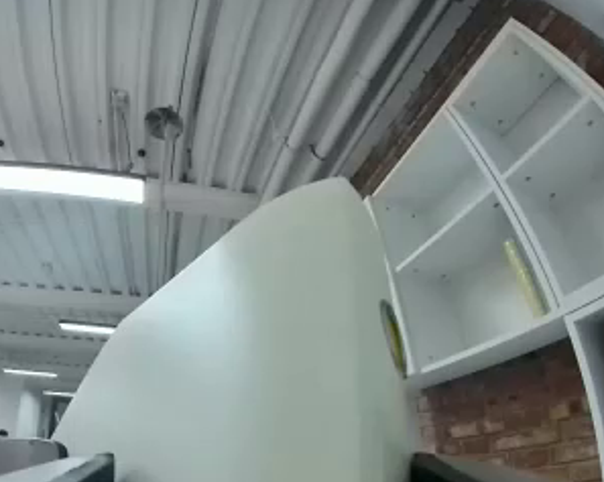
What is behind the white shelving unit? A brick wall.
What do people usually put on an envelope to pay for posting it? A postage stamp.
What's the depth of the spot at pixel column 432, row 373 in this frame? about 79 centimeters
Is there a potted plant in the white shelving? No, there isn't.
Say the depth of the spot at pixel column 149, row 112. about 140 centimeters
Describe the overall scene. The camera looks up in a large indoor space with a pale ribbed ceiling, pipes and long bright lights. A big, smooth whitish object fills the middle of the view, and white cubby shelves stand to the right against brickwork. Dark parts that are probably the gripper show at the bottom edge.
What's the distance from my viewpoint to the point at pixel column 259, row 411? about 7 centimeters
